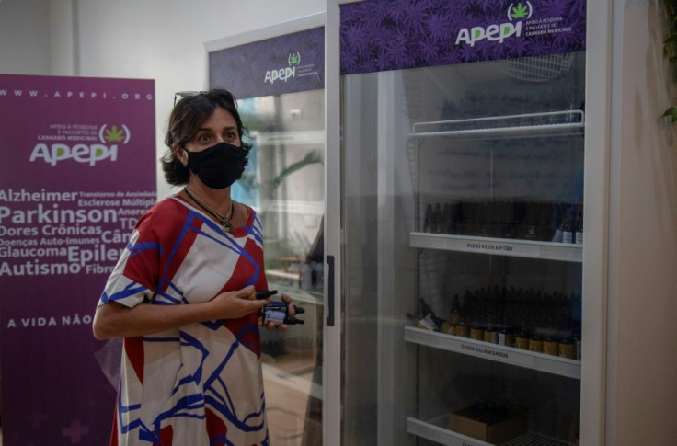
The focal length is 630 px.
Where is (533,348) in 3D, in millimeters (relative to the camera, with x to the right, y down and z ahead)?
(588, 376, 1887)

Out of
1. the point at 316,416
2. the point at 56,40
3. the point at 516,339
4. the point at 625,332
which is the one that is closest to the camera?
the point at 625,332

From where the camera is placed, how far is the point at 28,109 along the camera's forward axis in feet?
9.64

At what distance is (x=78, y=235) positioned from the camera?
3025 mm

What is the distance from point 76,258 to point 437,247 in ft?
6.12

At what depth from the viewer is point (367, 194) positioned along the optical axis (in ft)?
7.36

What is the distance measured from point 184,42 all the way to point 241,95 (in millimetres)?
1539

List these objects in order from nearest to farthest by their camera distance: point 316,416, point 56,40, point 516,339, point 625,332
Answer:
point 625,332, point 516,339, point 316,416, point 56,40

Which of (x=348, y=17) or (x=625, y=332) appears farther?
(x=348, y=17)

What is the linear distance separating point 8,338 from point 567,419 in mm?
2490

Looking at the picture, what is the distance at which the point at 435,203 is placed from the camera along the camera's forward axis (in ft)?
7.28

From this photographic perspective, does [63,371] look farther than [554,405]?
Yes

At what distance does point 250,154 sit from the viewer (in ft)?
9.86

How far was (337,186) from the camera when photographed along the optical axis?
2.11 meters

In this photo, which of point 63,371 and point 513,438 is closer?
point 513,438

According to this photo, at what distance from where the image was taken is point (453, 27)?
1.84 m

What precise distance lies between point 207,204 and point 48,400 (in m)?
1.73

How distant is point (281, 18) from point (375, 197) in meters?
1.58

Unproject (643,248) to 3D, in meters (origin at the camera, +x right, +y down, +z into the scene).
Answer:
(0.83, 0.07, 1.71)

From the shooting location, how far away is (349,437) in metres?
2.24

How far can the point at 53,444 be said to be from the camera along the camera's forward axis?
3.08 m

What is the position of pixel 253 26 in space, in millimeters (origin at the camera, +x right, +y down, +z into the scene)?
(-483, -1118, 3561)

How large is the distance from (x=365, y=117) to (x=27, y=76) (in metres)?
1.72
